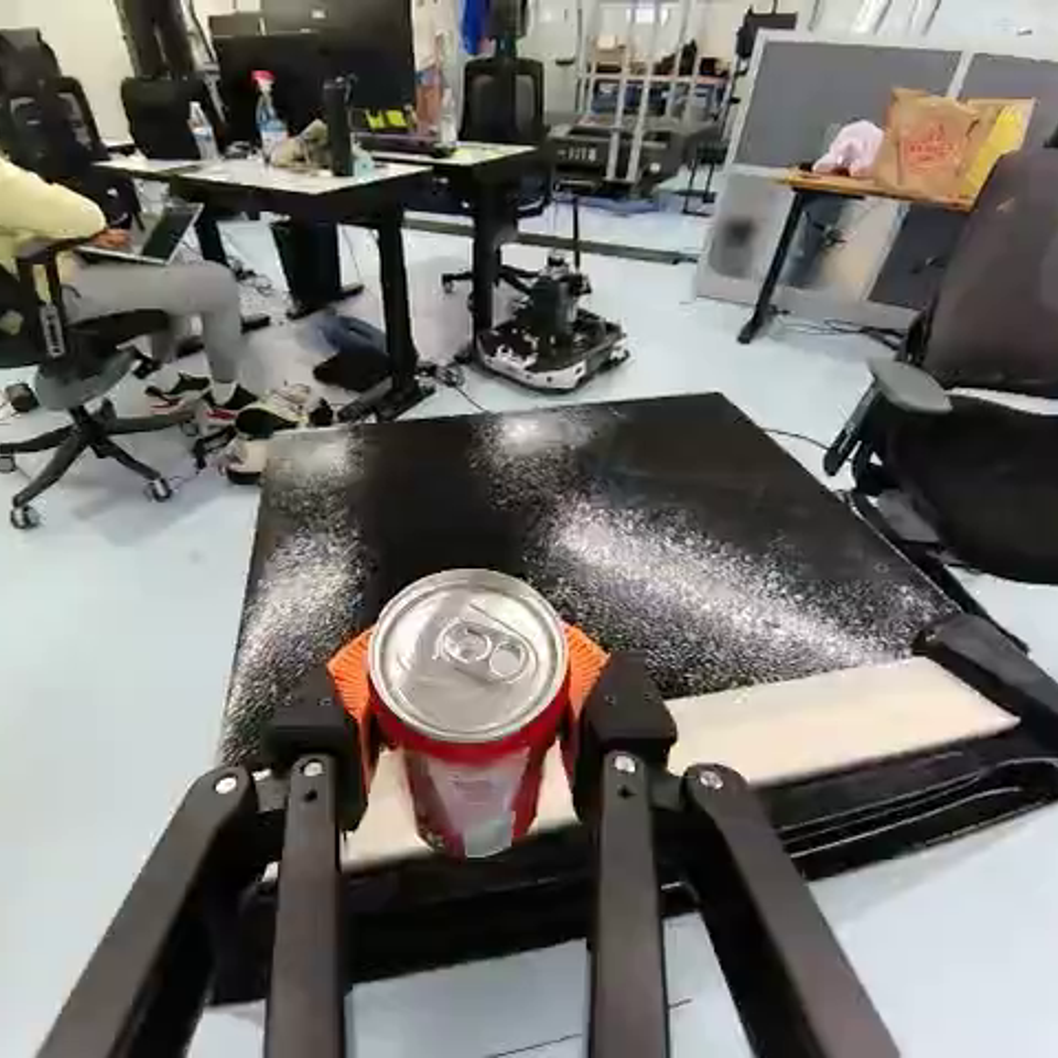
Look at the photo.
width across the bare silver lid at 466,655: 5.7 cm
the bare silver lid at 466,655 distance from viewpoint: 15.2 cm
